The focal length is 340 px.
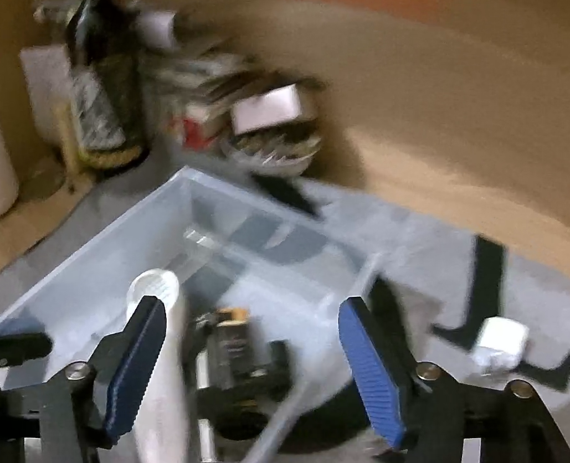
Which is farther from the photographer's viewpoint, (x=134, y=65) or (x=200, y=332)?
(x=134, y=65)

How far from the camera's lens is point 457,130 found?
33.6 centimetres

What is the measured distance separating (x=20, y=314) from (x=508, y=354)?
0.336m

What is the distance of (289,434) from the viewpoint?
7.54 inches

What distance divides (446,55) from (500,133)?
10.4 centimetres

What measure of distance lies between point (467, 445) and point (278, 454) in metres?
0.137

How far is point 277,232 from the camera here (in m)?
0.244

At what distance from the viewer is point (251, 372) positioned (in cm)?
20.9

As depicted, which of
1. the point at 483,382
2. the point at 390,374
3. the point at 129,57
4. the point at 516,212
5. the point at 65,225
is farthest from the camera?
the point at 516,212

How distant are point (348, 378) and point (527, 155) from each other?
308 millimetres

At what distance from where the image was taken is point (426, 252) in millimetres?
321

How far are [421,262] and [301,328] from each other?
0.140m

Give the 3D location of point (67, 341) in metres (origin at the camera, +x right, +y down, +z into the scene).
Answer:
(-0.162, 0.086, 0.211)

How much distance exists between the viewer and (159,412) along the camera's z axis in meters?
0.166

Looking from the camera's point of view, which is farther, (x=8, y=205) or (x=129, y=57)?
(x=8, y=205)

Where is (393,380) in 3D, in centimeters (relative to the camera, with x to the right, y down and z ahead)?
(2.7, 3.6, 7.4)

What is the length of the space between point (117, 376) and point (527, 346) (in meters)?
0.326

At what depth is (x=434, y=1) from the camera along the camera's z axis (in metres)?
0.263

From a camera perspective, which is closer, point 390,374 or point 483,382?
point 390,374

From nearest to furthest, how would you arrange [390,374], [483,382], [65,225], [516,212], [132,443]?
[390,374] < [132,443] < [483,382] < [65,225] < [516,212]

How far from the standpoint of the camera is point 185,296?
26.0 cm

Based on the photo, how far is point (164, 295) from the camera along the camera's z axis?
216 millimetres

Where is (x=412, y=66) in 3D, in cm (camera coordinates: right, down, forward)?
(14.0, -17.4, 31.7)
